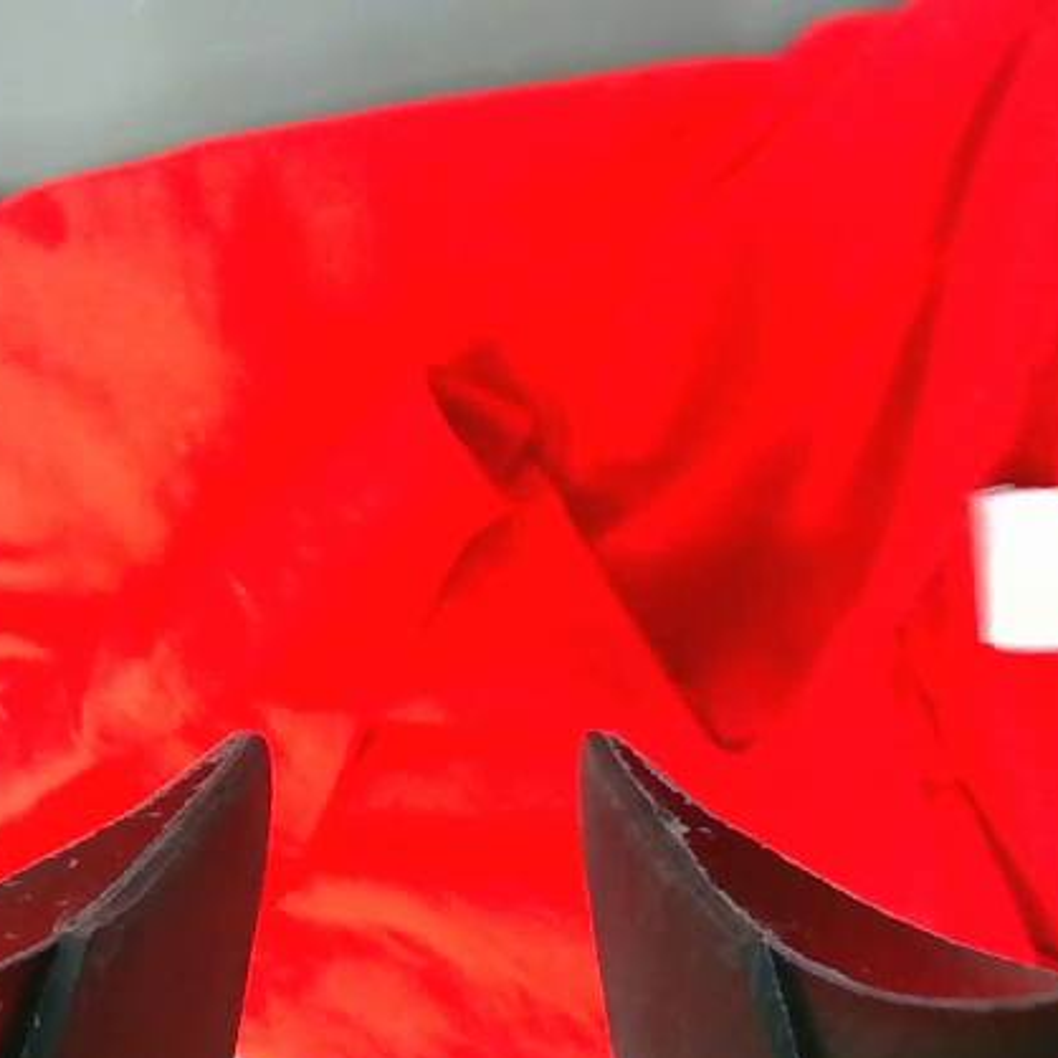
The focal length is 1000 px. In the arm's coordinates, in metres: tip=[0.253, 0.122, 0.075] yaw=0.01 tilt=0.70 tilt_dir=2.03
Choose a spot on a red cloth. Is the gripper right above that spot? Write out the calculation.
Red cloth: at (423, 444)
Spot straight below the gripper: (523, 648)
Gap right in the image ≈ -0.020 m
Gap up in the image ≈ 0.041 m
Image right, in the arm's axes = (cos(yaw), sin(yaw)) = (cos(0.01), sin(0.01)) = (1.000, 0.010)
Image up, in the arm's axes = (-sin(yaw), cos(yaw)) = (-0.010, 1.000)
Move = gap right · image right + gap up · image up = -0.020 · (1.000, 0.010) + 0.041 · (-0.010, 1.000) = (-0.020, 0.041) m
Target = tip + move = (0.253, 0.122) + (-0.020, 0.041) = (0.233, 0.163) m
Distance to move = √((-0.020)² + 0.041²) = 0.046 m
Lined up (within 0.02 m)? 0.046 ≥ 0.02, so no
